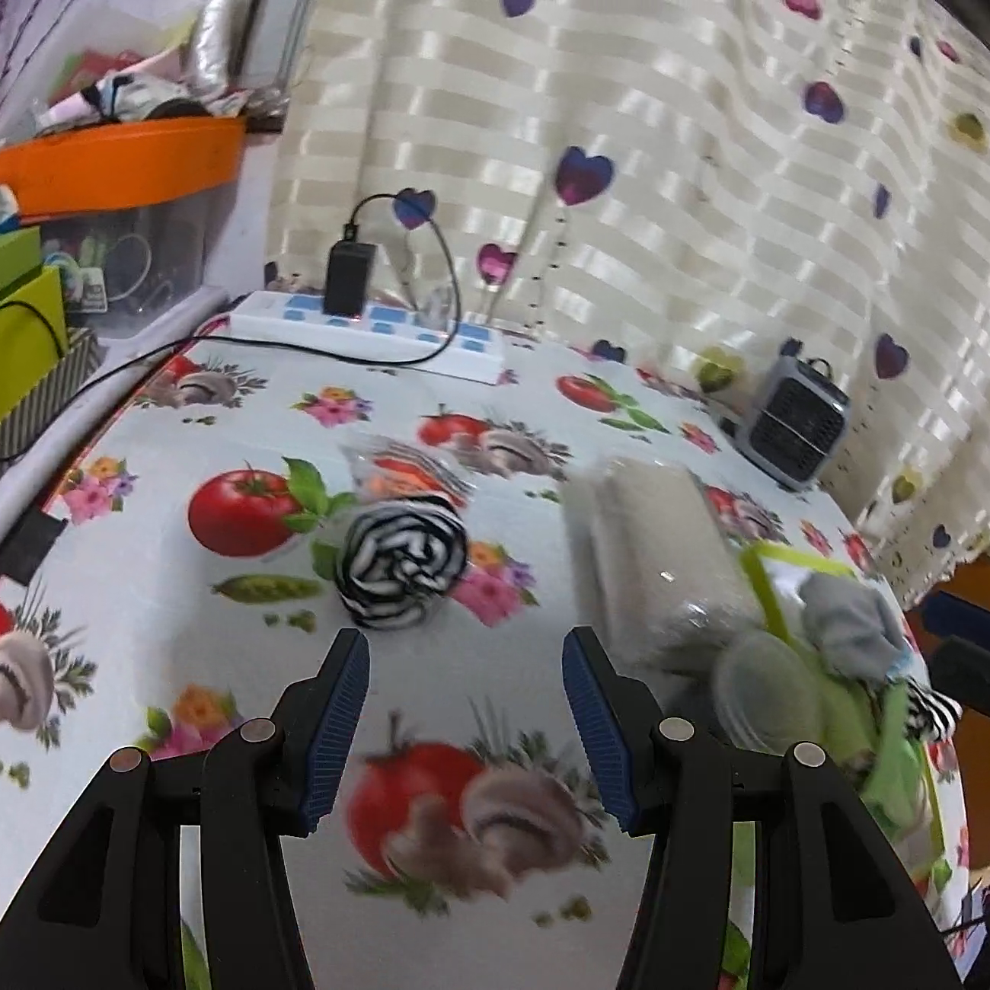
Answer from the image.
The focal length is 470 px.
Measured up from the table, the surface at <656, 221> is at 191 millimeters.
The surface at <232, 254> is 34 millimeters above the table.
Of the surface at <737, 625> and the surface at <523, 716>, the surface at <737, 625> is higher.
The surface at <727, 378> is 43 millimeters above the table.
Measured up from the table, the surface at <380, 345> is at 16 millimeters.
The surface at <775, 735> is 59 millimeters above the table.
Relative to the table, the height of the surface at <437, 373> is 0 millimeters.
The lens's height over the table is 196 millimeters.
